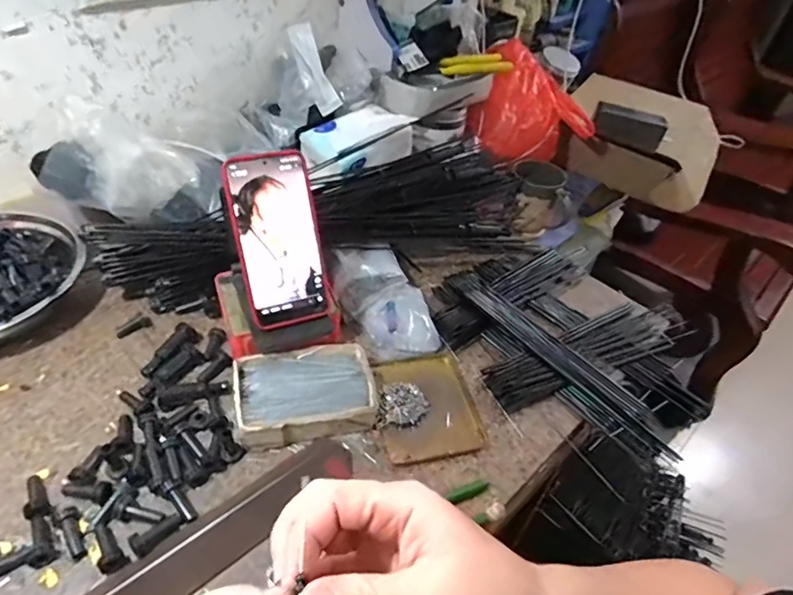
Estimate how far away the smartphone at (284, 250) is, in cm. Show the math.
Opposite edges: (259, 154), (293, 325)
Real size parallel to the image plane ≈ 16.9 cm
Size in pixels = √((293 − 259)² + (325 − 154)²) = 174 px
Focal length ≈ 520 px
Distance = focal length × real size / size in pixels = 520 × 16.9 / 174 = 50.5 cm
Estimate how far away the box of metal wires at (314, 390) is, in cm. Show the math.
Opposite edges: (234, 406), (375, 385)
Real size parallel to the image plane ≈ 14.0 cm
Size in pixels = √((375 − 234)² + (406 − 385)²) = 143 px
Distance = focal length × real size / size in pixels = 520 × 14.0 / 143 = 50.9 cm
